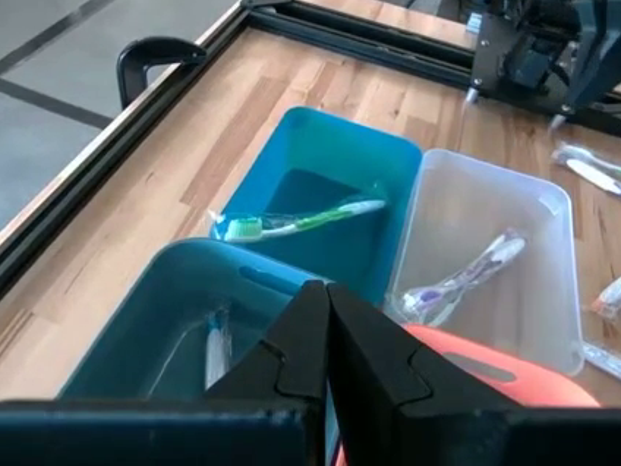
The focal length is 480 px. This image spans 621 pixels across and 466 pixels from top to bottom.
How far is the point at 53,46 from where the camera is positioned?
1.996 m

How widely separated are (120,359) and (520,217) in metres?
0.357

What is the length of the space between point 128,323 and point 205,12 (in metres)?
2.421

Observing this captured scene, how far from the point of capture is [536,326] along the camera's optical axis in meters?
0.388

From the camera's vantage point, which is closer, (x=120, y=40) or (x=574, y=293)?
(x=574, y=293)

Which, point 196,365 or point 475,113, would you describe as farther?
point 475,113

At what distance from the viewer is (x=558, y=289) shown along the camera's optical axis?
14.52 inches

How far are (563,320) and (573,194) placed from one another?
8.75 inches

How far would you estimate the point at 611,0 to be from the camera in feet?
1.116

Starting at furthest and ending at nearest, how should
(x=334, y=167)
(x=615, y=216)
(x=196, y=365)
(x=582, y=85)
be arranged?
(x=615, y=216) → (x=334, y=167) → (x=582, y=85) → (x=196, y=365)

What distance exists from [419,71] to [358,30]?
107 mm

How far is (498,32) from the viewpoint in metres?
0.660

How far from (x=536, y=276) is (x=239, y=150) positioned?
0.299 m

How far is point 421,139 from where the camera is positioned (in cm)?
54.0

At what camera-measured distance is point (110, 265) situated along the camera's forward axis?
37.1cm

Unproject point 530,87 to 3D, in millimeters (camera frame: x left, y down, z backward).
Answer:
(-269, -179, -594)

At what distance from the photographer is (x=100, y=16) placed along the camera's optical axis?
7.231 feet

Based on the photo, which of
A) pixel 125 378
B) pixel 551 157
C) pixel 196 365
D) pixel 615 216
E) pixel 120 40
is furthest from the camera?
pixel 120 40

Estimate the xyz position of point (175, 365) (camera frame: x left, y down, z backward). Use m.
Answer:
(0.094, 0.091, -0.322)

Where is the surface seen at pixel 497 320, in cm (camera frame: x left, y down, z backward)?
(-15.3, 7.2, -39.9)

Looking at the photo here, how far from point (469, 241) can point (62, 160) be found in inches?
59.52

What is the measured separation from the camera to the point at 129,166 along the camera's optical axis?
441mm

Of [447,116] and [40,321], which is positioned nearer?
[40,321]
